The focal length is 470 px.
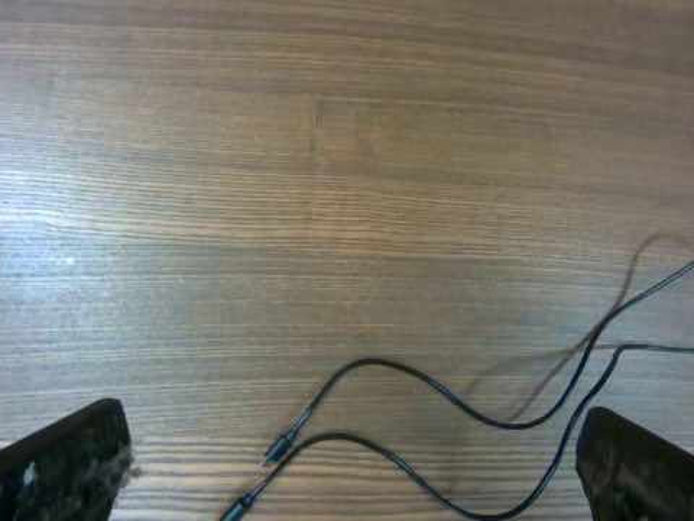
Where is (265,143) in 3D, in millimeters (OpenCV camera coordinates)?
(-53, -76, 310)

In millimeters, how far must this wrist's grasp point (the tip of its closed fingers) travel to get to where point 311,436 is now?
216

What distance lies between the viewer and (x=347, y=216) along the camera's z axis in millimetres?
312

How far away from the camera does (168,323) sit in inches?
11.45

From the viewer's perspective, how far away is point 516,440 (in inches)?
12.34

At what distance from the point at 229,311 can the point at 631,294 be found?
0.934ft

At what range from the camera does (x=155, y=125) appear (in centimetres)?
30.1

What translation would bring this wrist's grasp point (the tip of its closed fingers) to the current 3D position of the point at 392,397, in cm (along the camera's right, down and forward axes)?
(2.8, 5.5, 21.0)

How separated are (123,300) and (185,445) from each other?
3.77 inches

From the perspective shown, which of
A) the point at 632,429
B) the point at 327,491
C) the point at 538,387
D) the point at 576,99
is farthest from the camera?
the point at 576,99

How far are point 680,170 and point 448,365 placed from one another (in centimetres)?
23.8

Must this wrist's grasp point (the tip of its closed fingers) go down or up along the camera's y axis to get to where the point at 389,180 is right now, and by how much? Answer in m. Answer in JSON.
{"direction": "up", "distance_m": 0.089}

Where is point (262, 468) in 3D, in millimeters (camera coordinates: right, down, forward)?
(-52, 128, 290)

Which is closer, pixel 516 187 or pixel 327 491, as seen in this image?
pixel 327 491

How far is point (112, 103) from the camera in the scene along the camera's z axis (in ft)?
0.982

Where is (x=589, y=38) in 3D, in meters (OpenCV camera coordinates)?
(0.185, -0.170, 0.350)

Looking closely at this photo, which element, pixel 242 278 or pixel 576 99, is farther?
pixel 576 99

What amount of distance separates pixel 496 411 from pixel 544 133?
0.201 meters

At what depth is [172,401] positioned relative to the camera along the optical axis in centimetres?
28.7

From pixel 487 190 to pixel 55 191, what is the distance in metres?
0.280

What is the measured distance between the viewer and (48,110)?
294 mm

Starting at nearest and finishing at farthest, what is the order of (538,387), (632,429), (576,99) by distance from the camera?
(632,429) → (538,387) → (576,99)

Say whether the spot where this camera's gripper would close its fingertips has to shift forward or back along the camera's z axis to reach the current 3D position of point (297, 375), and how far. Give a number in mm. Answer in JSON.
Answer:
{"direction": "forward", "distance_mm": 203}

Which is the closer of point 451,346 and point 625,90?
point 451,346

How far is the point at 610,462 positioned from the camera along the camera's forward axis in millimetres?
83

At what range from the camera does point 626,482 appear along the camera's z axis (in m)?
0.078

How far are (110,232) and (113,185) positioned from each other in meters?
0.029
